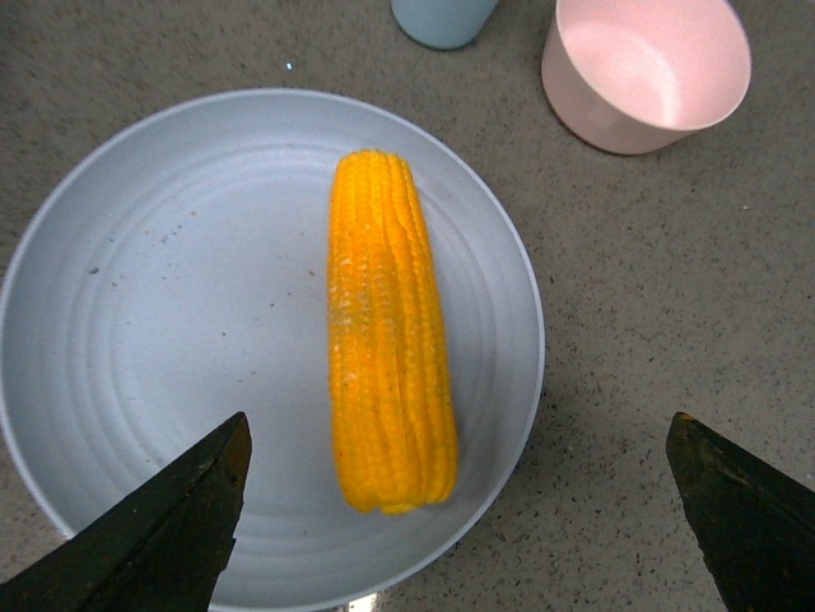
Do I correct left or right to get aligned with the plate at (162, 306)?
left

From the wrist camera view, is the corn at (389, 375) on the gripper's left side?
yes

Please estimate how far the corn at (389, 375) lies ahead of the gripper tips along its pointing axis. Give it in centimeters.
7.7 cm

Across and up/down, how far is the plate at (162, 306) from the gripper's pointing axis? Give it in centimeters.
11.8 cm to the left, then 4.1 cm down

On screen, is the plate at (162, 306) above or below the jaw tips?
above

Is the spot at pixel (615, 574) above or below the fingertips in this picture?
below

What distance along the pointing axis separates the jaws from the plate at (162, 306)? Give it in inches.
4.8 in

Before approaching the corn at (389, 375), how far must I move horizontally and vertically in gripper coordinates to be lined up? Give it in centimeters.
1.5 cm to the left, then 4.6 cm down

